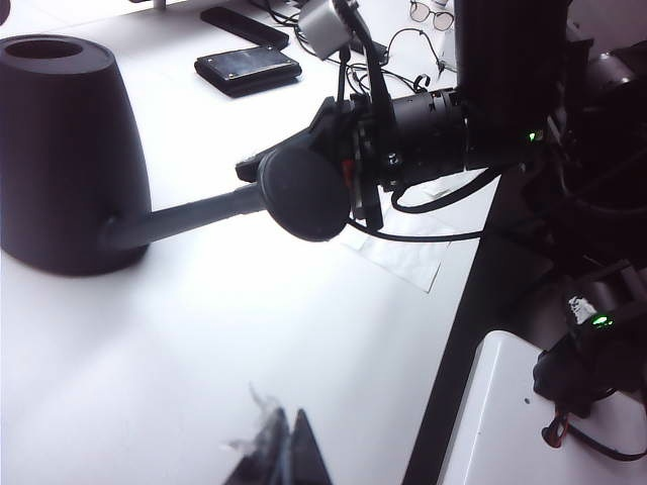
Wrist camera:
Query: How far is point column 308, row 131 from me, looking through this camera, in millimetres?
Result: 299
Query: Report the depth value at the white box at column 505, row 404. Report lengths in millimetres.
Result: 437
Query: So is the can at column 62, row 152 further from the camera than 200 mm, would you say? Reply YES or NO.
Result: YES
Query: From the camera's viewpoint, is the black flat case at column 248, row 70 closer in than point column 427, row 327? Reply YES or NO.
Result: NO
Query: More than 170 mm between the camera and point column 73, row 106? Reply YES or NO.
Result: YES
Query: I'd like to know the distance between point column 66, row 42 and the can at column 62, row 152. Report lengths in millimetres.
Result: 86
